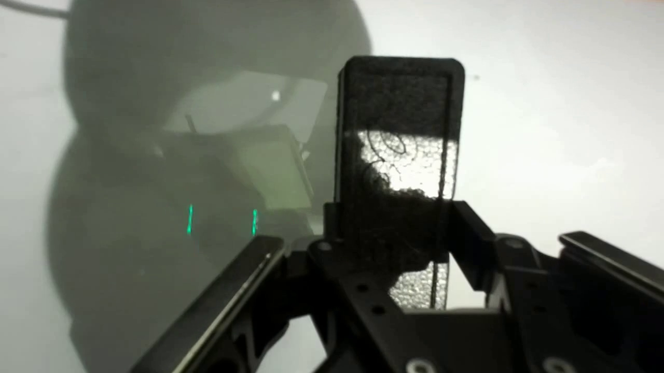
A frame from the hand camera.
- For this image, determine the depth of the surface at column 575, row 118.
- 38.4 cm.
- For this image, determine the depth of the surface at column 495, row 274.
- 11.6 cm.
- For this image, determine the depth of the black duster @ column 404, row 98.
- 16.4 cm.
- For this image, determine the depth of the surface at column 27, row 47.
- 28.4 cm.
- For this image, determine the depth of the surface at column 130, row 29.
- 31.5 cm.
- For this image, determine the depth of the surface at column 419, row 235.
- 16.8 cm.
